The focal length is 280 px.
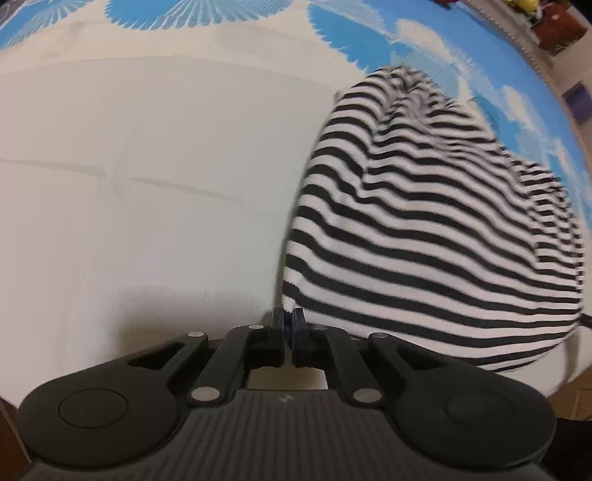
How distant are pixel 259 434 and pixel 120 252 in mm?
170

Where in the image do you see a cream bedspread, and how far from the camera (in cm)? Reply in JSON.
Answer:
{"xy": [147, 184], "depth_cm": 18.3}

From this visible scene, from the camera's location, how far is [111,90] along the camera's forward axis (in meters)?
0.188

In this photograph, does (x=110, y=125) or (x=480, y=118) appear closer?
(x=110, y=125)

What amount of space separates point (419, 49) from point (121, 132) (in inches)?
17.96

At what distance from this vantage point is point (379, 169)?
7.85 inches

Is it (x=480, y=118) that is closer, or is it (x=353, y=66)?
(x=353, y=66)

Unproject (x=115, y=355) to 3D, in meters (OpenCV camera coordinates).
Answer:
(-0.120, 0.075, 0.152)

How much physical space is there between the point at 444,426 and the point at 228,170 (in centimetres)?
20.2

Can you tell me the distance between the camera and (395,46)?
1.031 ft

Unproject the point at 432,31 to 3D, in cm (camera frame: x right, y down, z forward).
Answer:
(30.4, -45.9, 38.6)

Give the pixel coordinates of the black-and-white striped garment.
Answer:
[425,221]

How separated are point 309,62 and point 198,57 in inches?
4.69

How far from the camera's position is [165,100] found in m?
0.200

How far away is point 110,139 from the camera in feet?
0.594

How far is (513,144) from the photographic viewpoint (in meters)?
0.356

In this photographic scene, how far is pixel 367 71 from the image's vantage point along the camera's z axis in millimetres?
274

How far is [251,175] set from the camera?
206 mm

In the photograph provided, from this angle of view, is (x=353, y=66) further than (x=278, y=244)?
Yes
